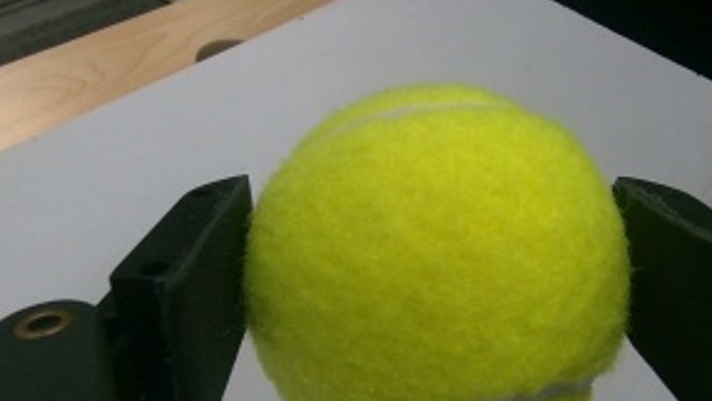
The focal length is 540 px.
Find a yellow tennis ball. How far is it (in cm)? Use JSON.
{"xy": [436, 275], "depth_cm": 8.0}
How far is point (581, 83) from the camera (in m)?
0.401
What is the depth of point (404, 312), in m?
0.081
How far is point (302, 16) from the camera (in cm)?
40.1
